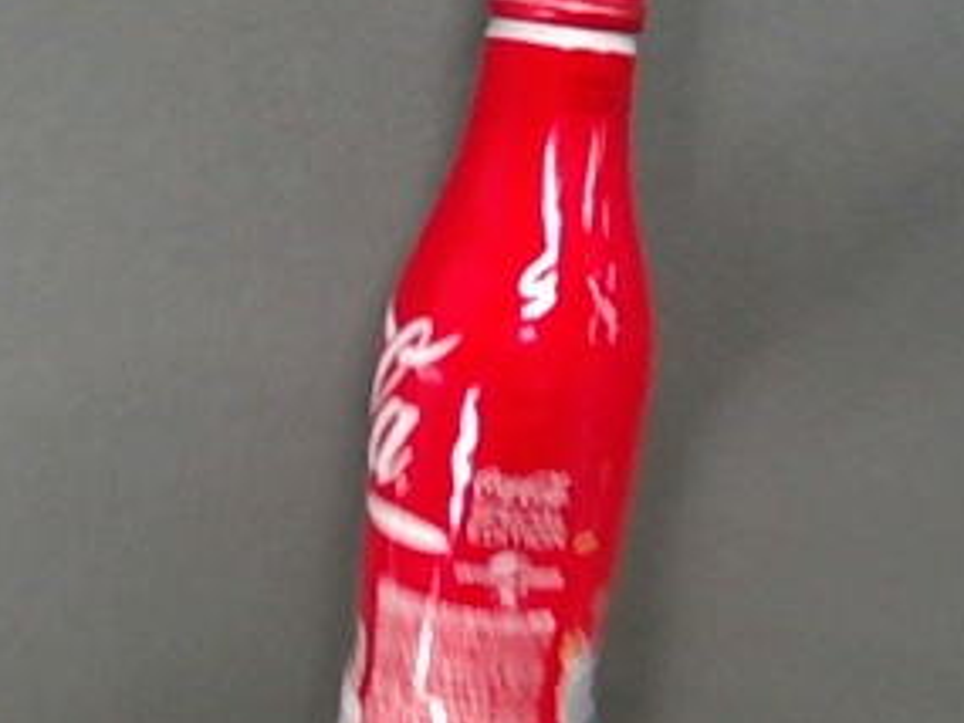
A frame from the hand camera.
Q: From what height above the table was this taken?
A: The camera is 26.1cm above the table.
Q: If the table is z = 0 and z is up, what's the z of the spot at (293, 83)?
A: Relative to the table, the height of the spot at (293, 83) is 0.0cm.
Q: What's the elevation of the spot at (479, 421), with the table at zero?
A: Measured up from the table, the spot at (479, 421) is at 5.5cm.
